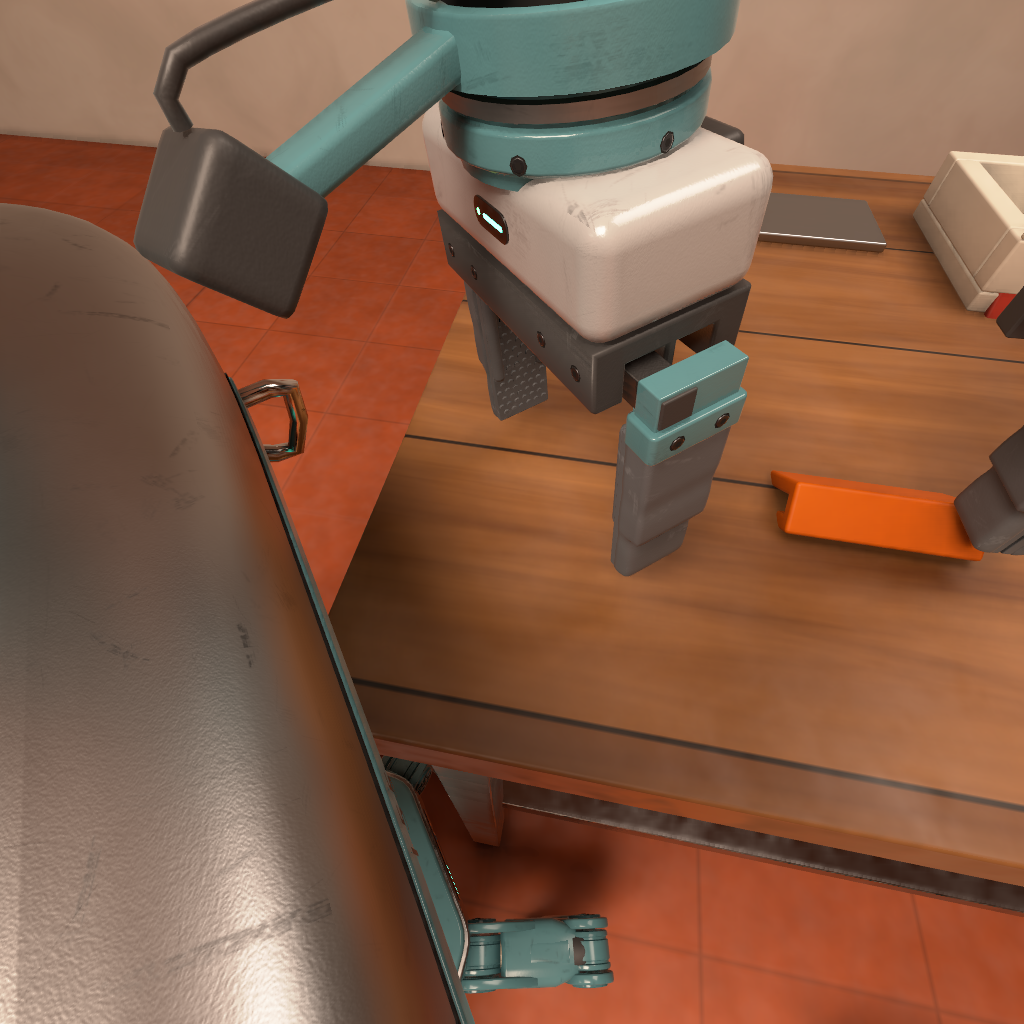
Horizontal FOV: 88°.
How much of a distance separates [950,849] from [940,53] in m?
2.713

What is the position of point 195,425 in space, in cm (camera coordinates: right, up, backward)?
(-8.5, 2.3, -14.2)

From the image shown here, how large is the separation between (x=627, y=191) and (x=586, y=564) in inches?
6.75

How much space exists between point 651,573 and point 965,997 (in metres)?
1.021

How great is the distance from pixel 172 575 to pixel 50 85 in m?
3.680

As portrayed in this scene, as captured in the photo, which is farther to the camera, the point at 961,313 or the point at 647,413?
the point at 961,313

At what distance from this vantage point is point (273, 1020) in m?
0.069

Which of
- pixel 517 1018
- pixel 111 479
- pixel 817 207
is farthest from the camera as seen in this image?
pixel 517 1018

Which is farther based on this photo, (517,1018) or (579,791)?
(517,1018)

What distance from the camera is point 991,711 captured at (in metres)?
0.213

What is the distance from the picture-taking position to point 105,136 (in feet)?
8.431

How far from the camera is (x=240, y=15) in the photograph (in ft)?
0.269

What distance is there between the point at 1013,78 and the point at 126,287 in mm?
2894

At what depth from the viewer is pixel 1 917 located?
0.070 m

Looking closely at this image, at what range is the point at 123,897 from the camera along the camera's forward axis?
74 mm

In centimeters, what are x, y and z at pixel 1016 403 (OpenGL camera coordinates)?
(30.8, 6.6, -32.2)

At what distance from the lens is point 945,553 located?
0.249 m

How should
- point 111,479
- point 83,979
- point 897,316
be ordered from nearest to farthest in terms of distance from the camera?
1. point 83,979
2. point 111,479
3. point 897,316

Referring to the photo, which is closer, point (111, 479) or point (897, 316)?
point (111, 479)

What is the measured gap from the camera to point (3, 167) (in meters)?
2.417

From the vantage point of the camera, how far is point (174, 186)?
88mm

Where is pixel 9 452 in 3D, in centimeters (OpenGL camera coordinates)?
(-11.4, 1.4, -12.0)

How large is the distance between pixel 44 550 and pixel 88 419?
1.61 inches
